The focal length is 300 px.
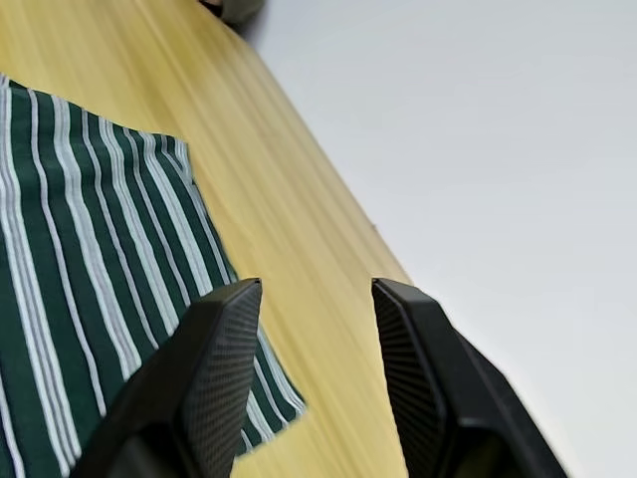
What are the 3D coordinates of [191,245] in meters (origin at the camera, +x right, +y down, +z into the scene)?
(-0.110, -0.011, 0.266)

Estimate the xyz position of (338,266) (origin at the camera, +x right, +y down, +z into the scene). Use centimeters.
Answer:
(3.4, 1.3, 47.2)

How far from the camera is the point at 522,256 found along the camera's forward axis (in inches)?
22.45

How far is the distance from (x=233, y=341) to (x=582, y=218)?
0.661 meters

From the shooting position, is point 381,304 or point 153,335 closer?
point 381,304

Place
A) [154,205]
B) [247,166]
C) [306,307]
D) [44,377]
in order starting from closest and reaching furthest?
[44,377], [154,205], [306,307], [247,166]

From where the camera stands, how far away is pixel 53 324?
158 millimetres

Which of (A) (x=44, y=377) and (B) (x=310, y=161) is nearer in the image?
(A) (x=44, y=377)

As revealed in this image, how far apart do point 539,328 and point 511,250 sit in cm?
15.1

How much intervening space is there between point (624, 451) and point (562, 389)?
0.431ft

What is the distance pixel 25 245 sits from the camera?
0.553 feet

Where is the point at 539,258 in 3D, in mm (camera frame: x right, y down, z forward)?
(408, 0, 555)

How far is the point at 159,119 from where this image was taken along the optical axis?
0.340 m

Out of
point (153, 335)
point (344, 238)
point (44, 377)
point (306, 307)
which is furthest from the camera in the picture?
point (344, 238)

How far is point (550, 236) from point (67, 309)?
680 millimetres

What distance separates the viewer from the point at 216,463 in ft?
0.217

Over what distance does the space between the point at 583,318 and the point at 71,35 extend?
0.821 m

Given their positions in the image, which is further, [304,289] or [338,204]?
[338,204]

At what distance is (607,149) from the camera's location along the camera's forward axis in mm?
499

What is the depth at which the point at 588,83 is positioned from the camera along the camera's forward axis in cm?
51.1

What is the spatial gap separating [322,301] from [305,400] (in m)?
0.136

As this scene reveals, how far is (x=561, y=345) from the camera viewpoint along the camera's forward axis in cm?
54.1

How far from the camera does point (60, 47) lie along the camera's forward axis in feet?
0.928
